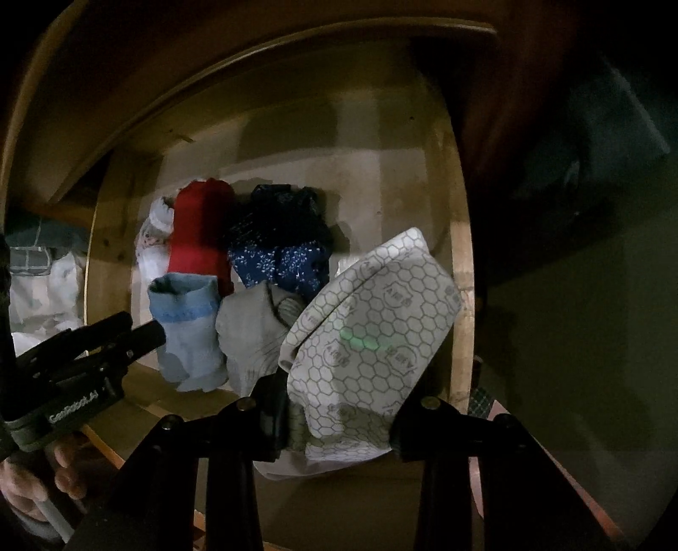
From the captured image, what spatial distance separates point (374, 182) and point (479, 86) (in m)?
0.117

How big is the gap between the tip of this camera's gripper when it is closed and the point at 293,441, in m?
0.051

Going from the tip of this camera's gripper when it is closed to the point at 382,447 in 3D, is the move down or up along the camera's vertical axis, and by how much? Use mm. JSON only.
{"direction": "down", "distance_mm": 23}

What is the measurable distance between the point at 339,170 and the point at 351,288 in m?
0.142

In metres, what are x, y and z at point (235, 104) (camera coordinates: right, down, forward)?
(-0.103, -0.184, 0.197)

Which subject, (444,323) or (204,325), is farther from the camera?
(204,325)

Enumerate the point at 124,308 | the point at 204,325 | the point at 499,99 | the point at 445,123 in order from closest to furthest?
the point at 499,99
the point at 445,123
the point at 204,325
the point at 124,308

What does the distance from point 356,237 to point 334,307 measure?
0.107 meters

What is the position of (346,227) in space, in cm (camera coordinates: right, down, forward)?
(0.6, -4.7, 19.4)

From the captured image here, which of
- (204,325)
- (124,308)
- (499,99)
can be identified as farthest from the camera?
(124,308)

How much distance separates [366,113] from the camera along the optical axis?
196mm

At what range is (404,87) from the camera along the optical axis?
0.178 m

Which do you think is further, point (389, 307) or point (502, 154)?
point (502, 154)

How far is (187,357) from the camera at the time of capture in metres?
0.167

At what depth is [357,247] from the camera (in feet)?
0.627

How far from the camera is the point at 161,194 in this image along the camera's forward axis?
25.3cm

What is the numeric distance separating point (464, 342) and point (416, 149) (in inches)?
6.25

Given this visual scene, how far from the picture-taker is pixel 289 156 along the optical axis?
0.693 feet

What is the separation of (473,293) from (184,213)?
0.204 meters

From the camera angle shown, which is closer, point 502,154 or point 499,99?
point 499,99

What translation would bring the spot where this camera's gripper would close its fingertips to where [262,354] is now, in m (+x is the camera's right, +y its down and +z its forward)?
(-0.046, 0.002, 0.018)

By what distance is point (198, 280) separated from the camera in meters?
0.175

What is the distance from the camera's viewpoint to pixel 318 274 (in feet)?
0.569

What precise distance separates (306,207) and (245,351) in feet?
0.347

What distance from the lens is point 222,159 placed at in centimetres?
23.1

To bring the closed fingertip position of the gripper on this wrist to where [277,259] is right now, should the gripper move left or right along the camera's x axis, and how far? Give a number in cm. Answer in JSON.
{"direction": "left", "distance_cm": 4.3}

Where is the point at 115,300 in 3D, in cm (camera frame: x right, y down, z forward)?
(-27.5, 1.4, 23.5)
